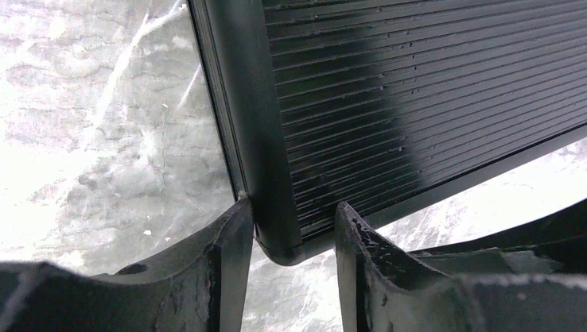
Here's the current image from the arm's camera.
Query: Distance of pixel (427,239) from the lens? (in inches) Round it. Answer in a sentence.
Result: From the lens, pixel (427,239) is about 11 inches away.
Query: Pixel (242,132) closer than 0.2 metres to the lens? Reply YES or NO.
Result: YES
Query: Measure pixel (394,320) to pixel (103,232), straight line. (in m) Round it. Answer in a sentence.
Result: distance from pixel (394,320) to pixel (103,232) is roughly 0.17 metres
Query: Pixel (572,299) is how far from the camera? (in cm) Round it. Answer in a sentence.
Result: The distance from the camera to pixel (572,299) is 3 centimetres.
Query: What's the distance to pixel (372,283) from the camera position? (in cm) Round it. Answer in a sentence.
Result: The distance from the camera to pixel (372,283) is 7 centimetres.
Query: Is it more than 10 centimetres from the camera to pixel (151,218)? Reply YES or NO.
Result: YES
